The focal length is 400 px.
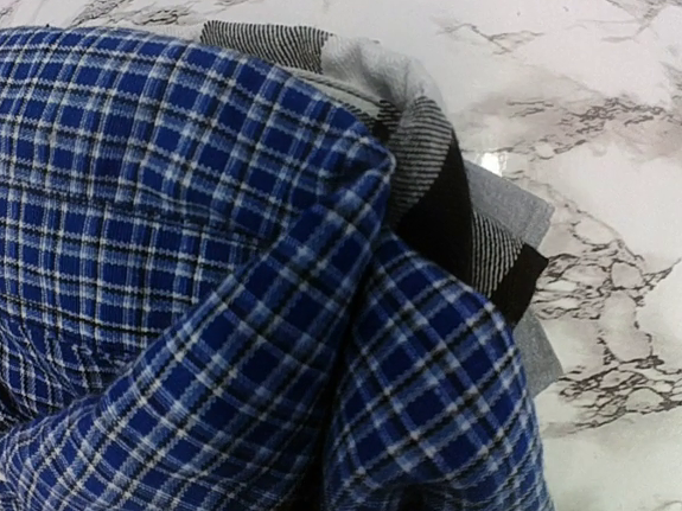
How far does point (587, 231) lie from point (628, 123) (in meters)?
0.041

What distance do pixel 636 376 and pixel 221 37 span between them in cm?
16.0

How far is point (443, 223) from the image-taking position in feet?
0.231

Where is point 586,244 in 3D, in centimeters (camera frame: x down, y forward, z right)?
(-0.4, 10.8, 7.6)

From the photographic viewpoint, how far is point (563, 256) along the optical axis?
0.110 meters

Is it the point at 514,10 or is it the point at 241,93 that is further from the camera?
the point at 514,10

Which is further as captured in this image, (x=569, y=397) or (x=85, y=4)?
(x=85, y=4)

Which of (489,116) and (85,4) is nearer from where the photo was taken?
(489,116)

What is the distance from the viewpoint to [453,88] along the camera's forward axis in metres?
0.118

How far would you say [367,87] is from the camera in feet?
0.258

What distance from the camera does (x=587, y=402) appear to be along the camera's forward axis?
0.350ft

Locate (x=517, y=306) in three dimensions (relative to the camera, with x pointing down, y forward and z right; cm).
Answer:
(1.0, 7.5, 3.6)

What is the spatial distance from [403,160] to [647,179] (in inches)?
3.82

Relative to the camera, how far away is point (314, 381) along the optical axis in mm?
61

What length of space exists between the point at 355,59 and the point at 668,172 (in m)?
0.110

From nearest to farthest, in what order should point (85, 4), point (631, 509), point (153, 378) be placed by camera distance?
point (153, 378) < point (631, 509) < point (85, 4)

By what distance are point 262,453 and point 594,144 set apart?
0.415 feet

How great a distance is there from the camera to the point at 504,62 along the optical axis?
114 mm

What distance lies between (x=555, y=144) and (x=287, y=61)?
3.35 inches

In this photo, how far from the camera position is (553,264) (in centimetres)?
11.1

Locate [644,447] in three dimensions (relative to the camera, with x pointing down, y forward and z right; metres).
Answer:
(0.067, 0.100, 0.106)

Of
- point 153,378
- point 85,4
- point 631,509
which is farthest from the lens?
point 85,4

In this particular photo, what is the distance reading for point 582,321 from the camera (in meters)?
0.108
